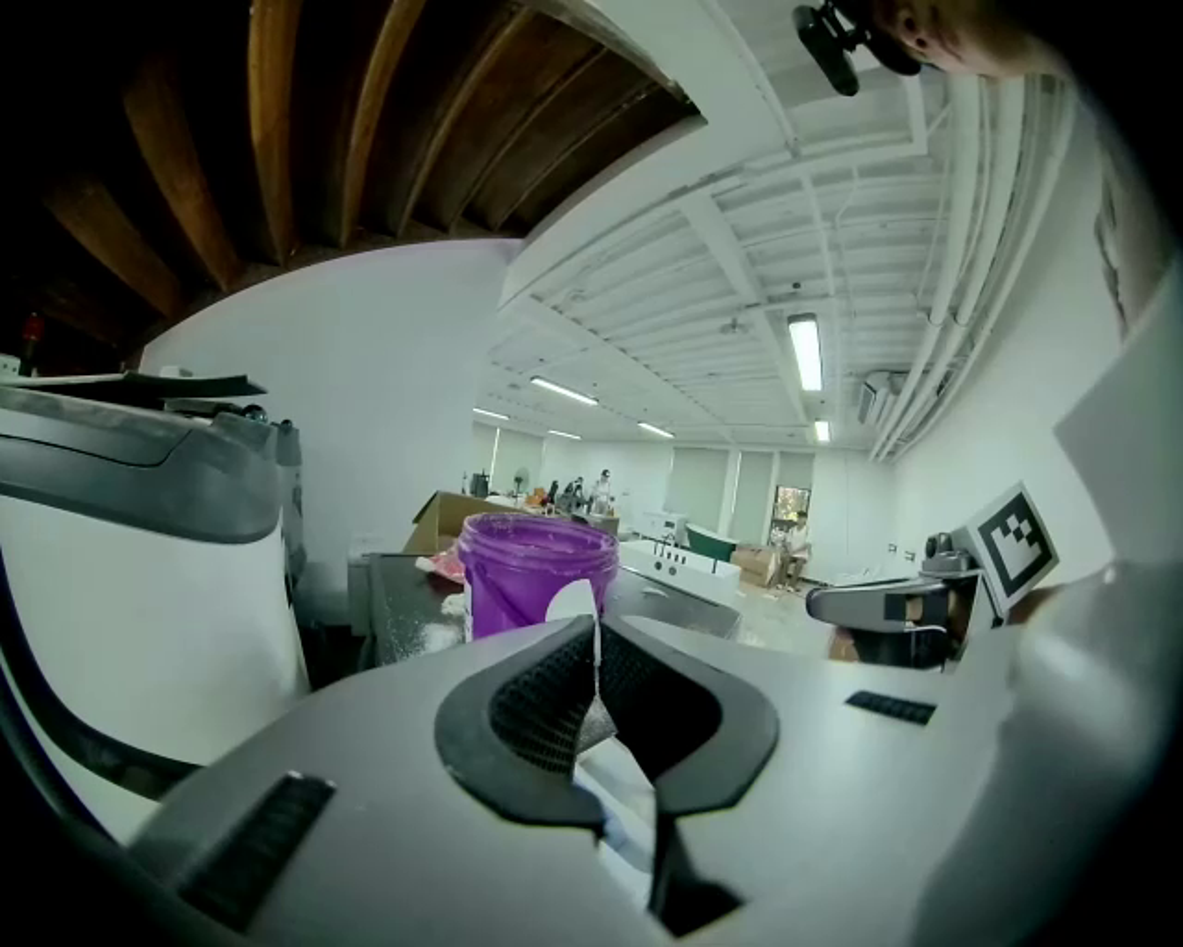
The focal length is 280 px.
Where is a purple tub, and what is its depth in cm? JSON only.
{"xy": [520, 557], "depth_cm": 21.3}
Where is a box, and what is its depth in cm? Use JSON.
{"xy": [440, 518], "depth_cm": 94.7}
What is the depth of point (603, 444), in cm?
532.8
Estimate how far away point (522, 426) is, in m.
4.599
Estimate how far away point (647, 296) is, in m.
2.054
